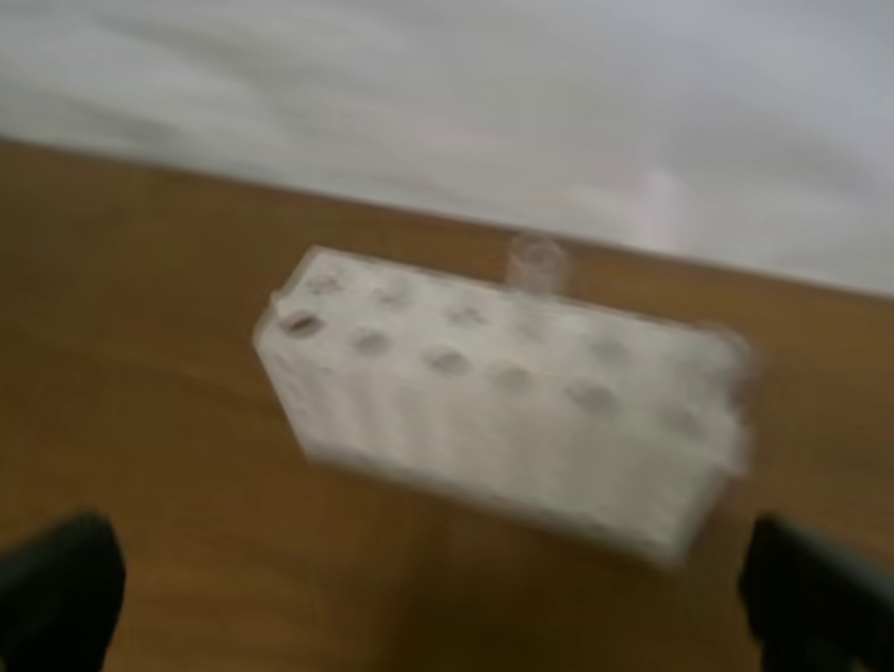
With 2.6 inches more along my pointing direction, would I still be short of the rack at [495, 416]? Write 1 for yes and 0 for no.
1
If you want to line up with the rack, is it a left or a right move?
It's right for the rack.
